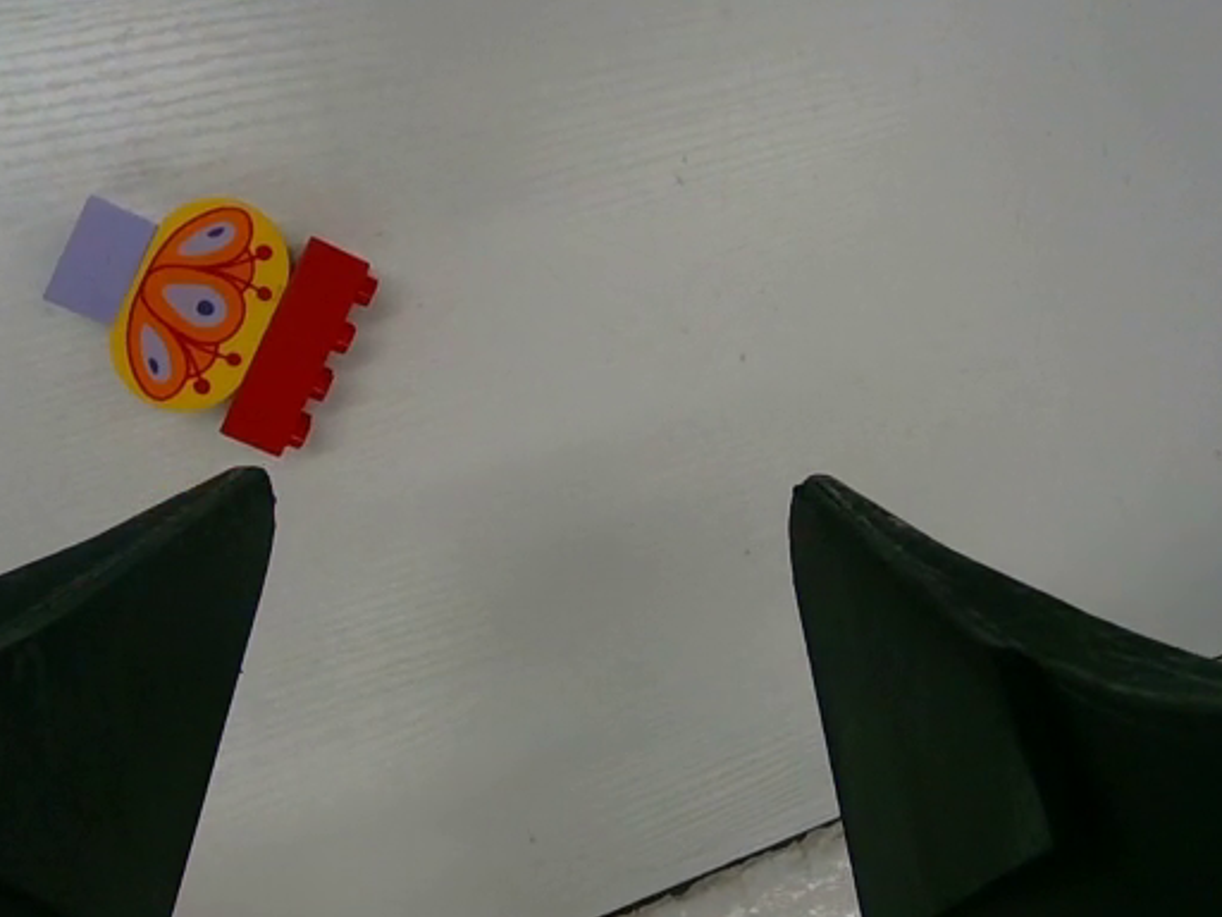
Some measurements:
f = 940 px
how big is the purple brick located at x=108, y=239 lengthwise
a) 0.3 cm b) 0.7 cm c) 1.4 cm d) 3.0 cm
d) 3.0 cm
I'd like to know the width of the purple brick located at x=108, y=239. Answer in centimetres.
1.9 cm.
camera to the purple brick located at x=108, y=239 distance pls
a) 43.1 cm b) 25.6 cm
b) 25.6 cm
